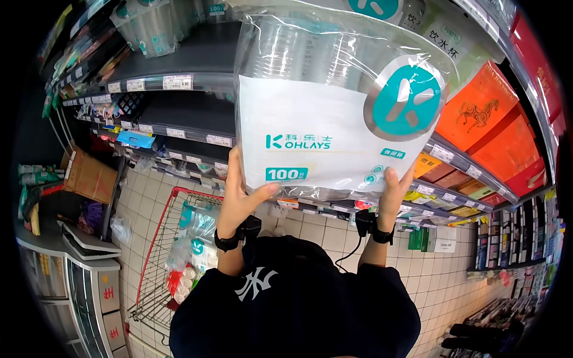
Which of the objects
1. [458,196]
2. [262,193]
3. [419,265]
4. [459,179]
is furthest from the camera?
[419,265]

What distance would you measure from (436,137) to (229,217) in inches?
19.79

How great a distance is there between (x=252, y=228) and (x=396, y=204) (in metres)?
0.263

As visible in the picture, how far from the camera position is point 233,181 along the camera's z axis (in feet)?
0.850

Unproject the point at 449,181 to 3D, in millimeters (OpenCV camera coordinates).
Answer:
(620, 21, 517)

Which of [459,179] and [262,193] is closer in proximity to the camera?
[262,193]

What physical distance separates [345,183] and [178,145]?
2.865 feet

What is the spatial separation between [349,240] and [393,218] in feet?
4.416

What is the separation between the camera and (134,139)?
0.721 meters

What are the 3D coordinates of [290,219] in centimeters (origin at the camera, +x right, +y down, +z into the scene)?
(-0.2, 35.6, 151.2)

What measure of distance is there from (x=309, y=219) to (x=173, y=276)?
115.7cm

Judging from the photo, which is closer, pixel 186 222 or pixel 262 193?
pixel 262 193

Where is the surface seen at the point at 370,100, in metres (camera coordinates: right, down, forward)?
(0.073, -0.069, 0.146)

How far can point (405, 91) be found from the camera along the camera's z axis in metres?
0.136

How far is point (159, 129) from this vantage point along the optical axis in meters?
0.583

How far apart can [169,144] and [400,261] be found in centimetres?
214.9

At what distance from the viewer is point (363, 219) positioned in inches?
13.81

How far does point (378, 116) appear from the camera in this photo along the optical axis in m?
0.163

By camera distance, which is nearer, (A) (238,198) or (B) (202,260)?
(A) (238,198)

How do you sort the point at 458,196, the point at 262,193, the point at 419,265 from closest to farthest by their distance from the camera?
the point at 262,193, the point at 458,196, the point at 419,265

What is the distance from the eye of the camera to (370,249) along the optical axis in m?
0.392

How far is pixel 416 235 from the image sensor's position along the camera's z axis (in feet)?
4.748

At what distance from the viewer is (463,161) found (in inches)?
14.21
